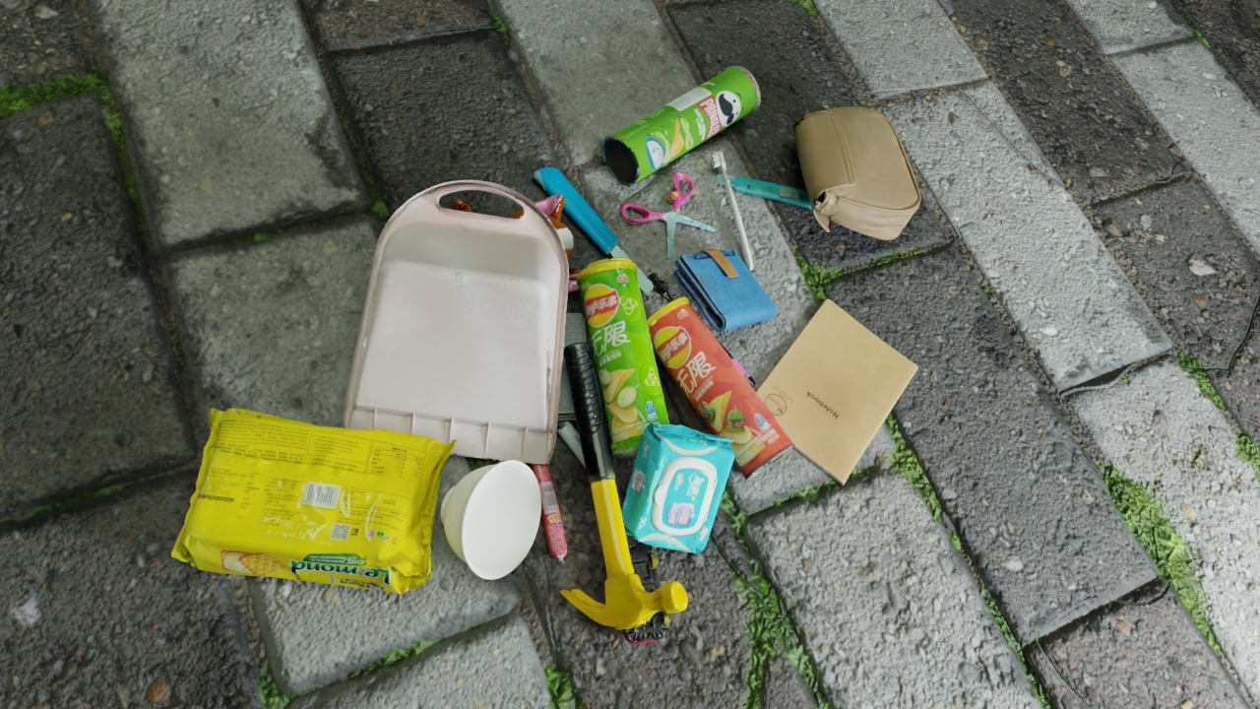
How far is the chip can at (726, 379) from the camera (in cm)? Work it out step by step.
Edges: (660, 307), (770, 459)
Actual span across the line of sight ~ 21.6 cm
Span in pixels = sqrt((770 - 660)**2 + (459 - 307)**2) = 188 px
Focal length ~ 900 px
Depth = focal length * actual span / span in pixels = 900 * 21.6 / 188 = 103.4 cm
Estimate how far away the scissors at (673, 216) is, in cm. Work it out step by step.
Edges: (622, 218), (690, 178)
Actual span across the line of sight ~ 10.2 cm
Span in pixels = sqrt((690 - 622)**2 + (218 - 178)**2) = 79 px
Depth = focal length * actual span / span in pixels = 900 * 10.2 / 79 = 116.2 cm
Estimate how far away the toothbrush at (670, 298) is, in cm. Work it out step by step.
Edges: (649, 274), (750, 385)
Actual span across the line of sight ~ 18.3 cm
Span in pixels = sqrt((750 - 649)**2 + (385 - 274)**2) = 150 px
Depth = focal length * actual span / span in pixels = 900 * 18.3 / 150 = 109.8 cm
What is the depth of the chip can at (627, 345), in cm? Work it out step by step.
Edges: (593, 261), (633, 457)
Actual span across the line of sight ~ 22.3 cm
Span in pixels = sqrt((633 - 593)**2 + (457 - 261)**2) = 200 px
Depth = focal length * actual span / span in pixels = 900 * 22.3 / 200 = 100.3 cm
